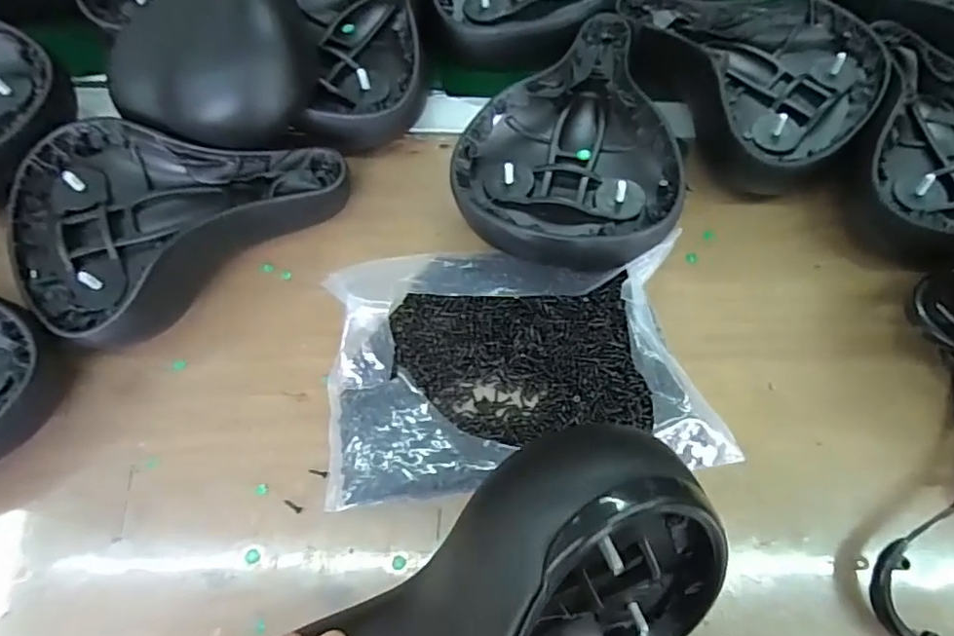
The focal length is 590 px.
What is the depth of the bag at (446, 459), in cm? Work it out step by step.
Opposite edges: (326, 504), (744, 456)
Real size ≈ 32.3 cm
Size in the image = √((744 - 326)² + (504 - 456)²) = 421 px
Depth = focal length × real size / size in the image = 590 × 32.3 / 421 = 45.3 cm
